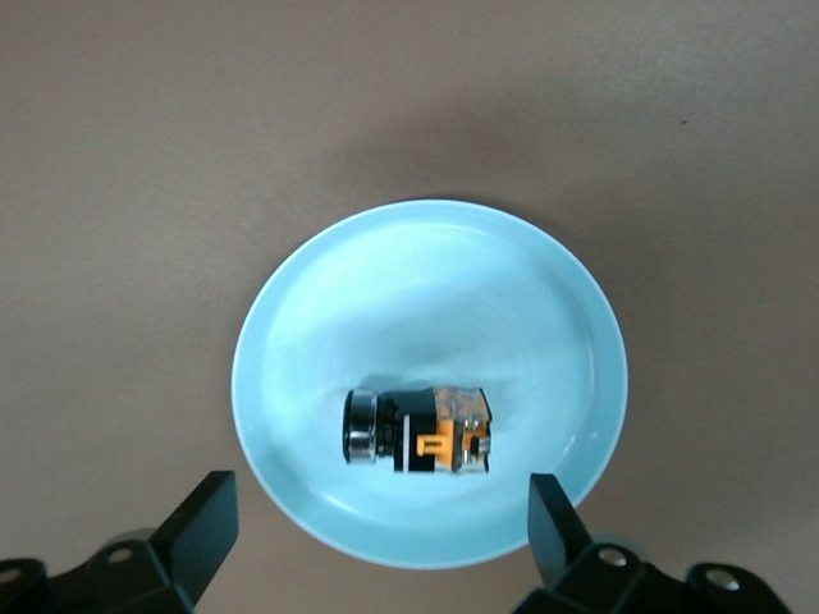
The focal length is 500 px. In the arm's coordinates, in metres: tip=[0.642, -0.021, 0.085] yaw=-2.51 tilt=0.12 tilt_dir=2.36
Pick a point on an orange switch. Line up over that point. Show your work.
Orange switch: pixel (419, 431)
Spot straight below the gripper: (387, 424)
Offset right in the image ≈ 0.014 m
Offset up in the image ≈ -0.001 m
Image right, in the arm's axes = (cos(yaw), sin(yaw)) = (cos(-2.51), sin(-2.51)) = (-0.807, -0.590)
Image up, in the arm's axes = (-sin(yaw), cos(yaw)) = (0.590, -0.807)
Move = offset right * image right + offset up * image up = 0.014 * (-0.807, -0.590) + (-0.001) * (0.590, -0.807) = (-0.012, -0.007) m
Target = tip + move = (0.642, -0.021) + (-0.012, -0.007) = (0.630, -0.028) m
Length of the move = sqrt((-0.012)^2 + (-0.007)^2) = 0.014 m
Lined up already (within 0.02 m)? 0.014 < 0.02, so yes
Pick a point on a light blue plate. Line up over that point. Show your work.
Light blue plate: pixel (421, 275)
Spot straight below the gripper: (387, 424)
Offset right in the image ≈ 0.017 m
Offset up in the image ≈ 0.063 m
Image right, in the arm's axes = (cos(yaw), sin(yaw)) = (cos(-2.51), sin(-2.51)) = (-0.807, -0.590)
Image up, in the arm's axes = (-sin(yaw), cos(yaw)) = (0.590, -0.807)
Move = offset right * image right + offset up * image up = 0.017 * (-0.807, -0.590) + 0.063 * (0.590, -0.807) = (0.023, -0.061) m
Target = tip + move = (0.642, -0.021) + (0.023, -0.061) = (0.665, -0.082) m
Length of the move = sqrt(0.023^2 + (-0.061)^2) = 0.065 m
Lined up already (within 0.02 m)? 0.065 >= 0.02, so no
